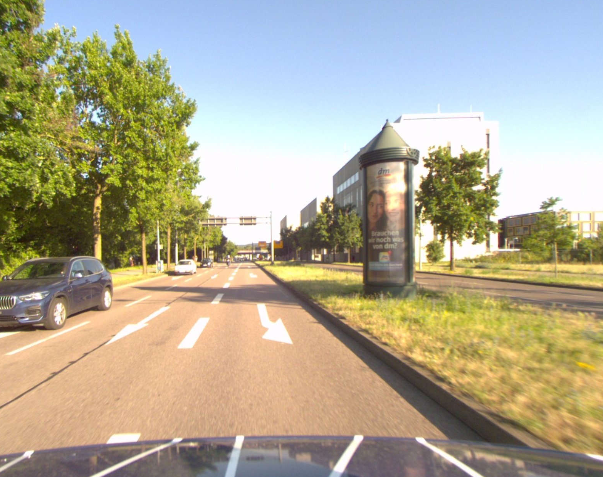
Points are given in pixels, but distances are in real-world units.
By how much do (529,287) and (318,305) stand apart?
15482 millimetres

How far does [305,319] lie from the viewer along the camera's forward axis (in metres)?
9.00

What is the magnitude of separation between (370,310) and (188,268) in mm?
24519

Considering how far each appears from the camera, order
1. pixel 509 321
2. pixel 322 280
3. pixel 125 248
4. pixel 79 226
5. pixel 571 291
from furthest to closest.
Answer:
pixel 125 248 → pixel 79 226 → pixel 571 291 → pixel 322 280 → pixel 509 321

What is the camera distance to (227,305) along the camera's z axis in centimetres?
1156

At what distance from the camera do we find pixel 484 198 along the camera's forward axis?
1221 inches

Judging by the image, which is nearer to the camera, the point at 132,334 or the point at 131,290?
the point at 132,334

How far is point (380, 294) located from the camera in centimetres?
1050

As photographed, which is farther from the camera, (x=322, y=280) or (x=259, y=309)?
(x=322, y=280)

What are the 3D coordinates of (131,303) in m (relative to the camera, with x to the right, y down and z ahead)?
(-6.69, 2.53, 12.67)

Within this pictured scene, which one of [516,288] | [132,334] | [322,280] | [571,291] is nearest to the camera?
[132,334]

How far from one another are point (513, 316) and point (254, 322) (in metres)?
5.58

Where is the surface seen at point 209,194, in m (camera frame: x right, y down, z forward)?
(-10.78, -5.02, 39.34)

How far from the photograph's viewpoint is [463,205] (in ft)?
99.7

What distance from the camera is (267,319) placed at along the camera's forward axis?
913 centimetres

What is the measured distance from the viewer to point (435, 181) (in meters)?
31.5

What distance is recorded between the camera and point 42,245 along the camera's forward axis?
23391 millimetres

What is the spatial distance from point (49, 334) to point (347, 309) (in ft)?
23.3

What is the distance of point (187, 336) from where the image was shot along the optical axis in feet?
23.5

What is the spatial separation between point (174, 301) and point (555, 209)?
21.4 metres

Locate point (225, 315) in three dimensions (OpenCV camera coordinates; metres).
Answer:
(-2.22, 2.21, 9.67)

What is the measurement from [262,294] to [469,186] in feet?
82.3

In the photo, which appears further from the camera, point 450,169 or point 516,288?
point 450,169
